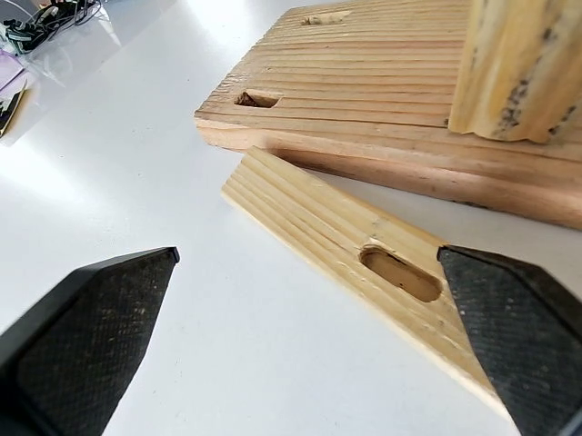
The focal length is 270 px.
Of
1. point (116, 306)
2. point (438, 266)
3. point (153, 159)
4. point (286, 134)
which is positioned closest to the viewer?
point (116, 306)

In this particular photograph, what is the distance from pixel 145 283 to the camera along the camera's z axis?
7.9 cm

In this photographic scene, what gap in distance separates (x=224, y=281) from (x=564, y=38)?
0.510 feet

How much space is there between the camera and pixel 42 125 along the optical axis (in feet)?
1.241

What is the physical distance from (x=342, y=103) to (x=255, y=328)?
0.418ft

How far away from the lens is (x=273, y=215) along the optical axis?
0.463 ft

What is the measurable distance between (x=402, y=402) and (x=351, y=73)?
0.170 metres

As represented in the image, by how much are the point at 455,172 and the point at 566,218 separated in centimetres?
4.3

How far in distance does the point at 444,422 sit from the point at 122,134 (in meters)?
0.331

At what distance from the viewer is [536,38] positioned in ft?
0.257

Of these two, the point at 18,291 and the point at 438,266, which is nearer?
the point at 438,266

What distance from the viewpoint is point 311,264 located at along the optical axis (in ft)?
0.397

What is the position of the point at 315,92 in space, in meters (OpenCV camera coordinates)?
(0.010, -0.087, 0.167)

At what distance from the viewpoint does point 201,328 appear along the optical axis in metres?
0.135

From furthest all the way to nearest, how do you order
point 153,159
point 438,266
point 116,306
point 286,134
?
point 153,159, point 286,134, point 438,266, point 116,306

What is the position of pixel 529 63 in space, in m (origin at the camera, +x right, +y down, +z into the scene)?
(0.072, -0.053, 0.084)

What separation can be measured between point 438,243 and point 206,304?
111 mm

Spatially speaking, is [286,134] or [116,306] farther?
[286,134]

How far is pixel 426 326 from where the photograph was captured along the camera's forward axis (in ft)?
0.311

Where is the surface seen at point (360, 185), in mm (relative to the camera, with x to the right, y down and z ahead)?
(35, -28, 153)

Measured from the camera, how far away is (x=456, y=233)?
0.121 m

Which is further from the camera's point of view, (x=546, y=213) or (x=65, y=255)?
(x=65, y=255)

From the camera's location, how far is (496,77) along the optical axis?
9.3 centimetres
